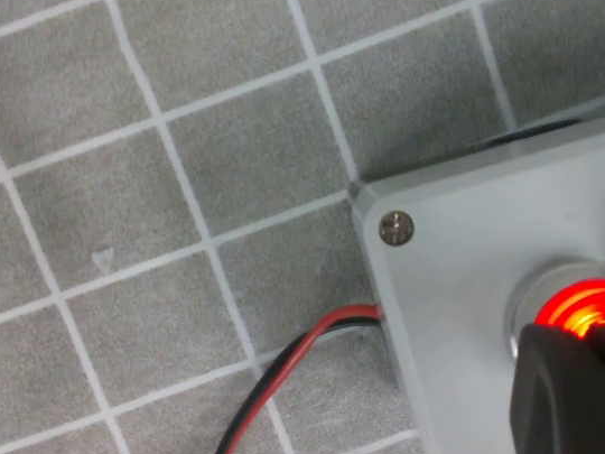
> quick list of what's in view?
A grey box with a screw and a red-lit round part, a red wire, a black wire, a dark object at the lower right edge and a grey tiled surface.
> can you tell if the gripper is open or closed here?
No, only a dark part at the lower right edge is in view, so I can't tell whether it's open or closed.
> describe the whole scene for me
A light grey box sits on a grey tiled surface with pale lines, running off the right side of the view. It has a screw in its visible corner and a round part glowing red on top, partly hidden by a dark object at the lower right. A red wire and a black wire come out of the box's left side and run down out of view.
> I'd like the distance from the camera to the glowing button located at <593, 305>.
11.9cm
